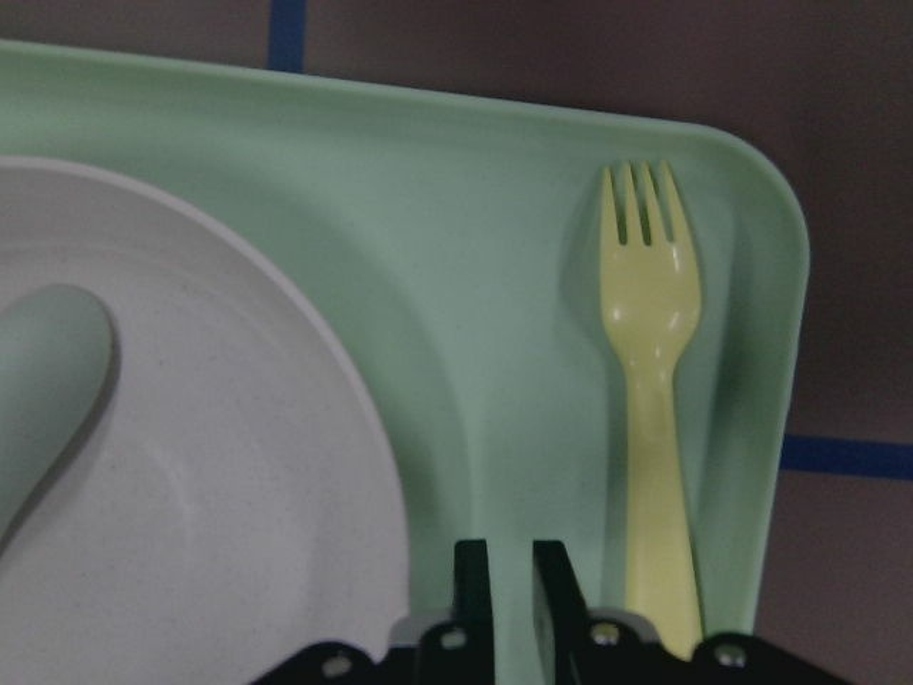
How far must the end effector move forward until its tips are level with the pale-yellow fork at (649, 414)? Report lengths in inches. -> approx. 0.9 inches
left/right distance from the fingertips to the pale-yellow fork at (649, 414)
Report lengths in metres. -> 0.039 metres to the right
